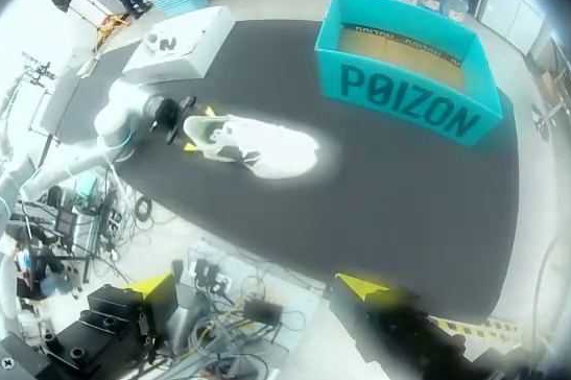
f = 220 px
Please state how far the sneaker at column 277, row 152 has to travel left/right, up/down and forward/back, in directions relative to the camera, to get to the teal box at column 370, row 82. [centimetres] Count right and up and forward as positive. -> [+18.3, +13.9, -7.2]
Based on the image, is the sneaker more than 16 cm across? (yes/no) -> No.
